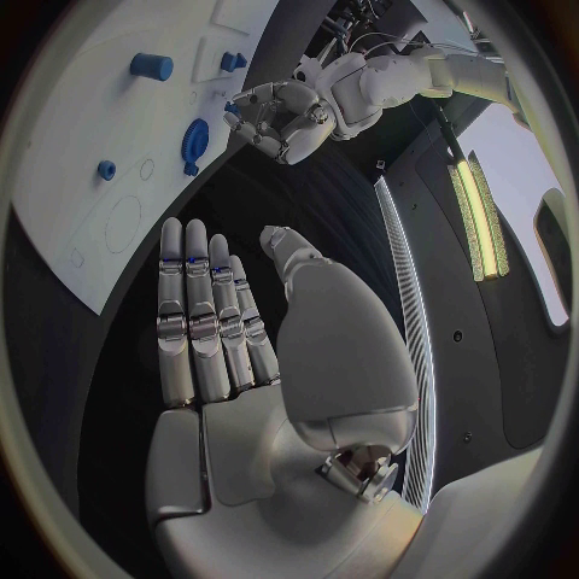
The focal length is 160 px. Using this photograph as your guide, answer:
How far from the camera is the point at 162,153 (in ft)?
0.491

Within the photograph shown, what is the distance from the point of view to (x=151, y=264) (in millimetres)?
250

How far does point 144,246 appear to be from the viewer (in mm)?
220

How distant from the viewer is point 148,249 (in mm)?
238

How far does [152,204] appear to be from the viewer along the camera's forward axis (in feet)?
0.599

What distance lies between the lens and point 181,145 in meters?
0.179

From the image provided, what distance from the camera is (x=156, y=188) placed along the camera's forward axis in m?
0.174

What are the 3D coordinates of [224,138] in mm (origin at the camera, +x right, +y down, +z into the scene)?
(-143, -287, 305)

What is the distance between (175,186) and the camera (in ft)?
0.724

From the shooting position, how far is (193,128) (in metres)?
0.175

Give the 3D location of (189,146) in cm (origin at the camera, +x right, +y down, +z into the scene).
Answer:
(-14.7, -17.6, 18.8)
